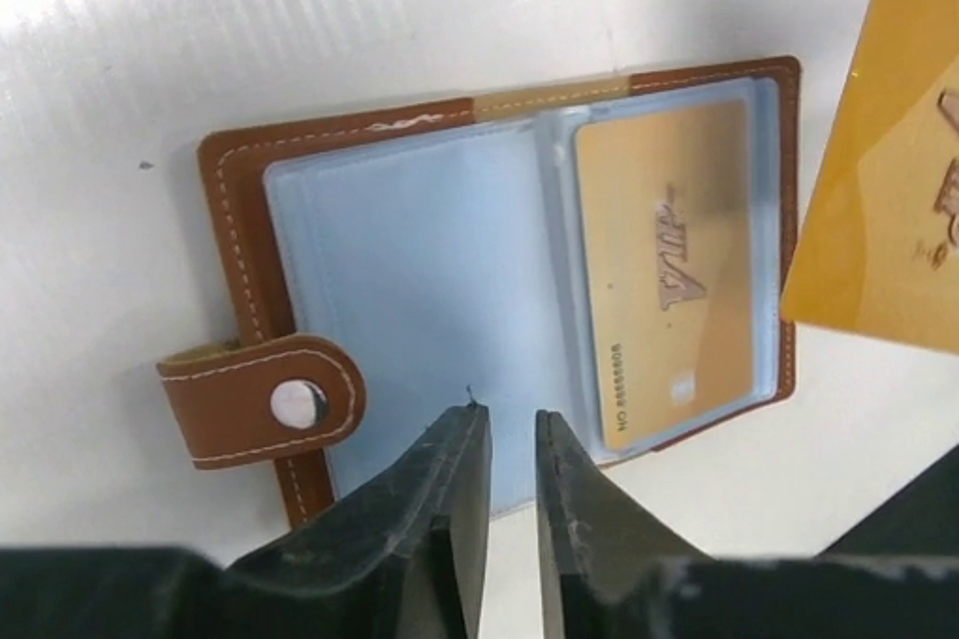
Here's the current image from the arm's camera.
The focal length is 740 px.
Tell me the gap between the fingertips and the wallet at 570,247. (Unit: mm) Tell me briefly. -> My estimate: 50 mm.
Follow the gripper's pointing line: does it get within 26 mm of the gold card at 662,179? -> no
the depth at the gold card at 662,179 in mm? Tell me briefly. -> The camera is 186 mm from the gold card at 662,179.
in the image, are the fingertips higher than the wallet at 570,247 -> No.
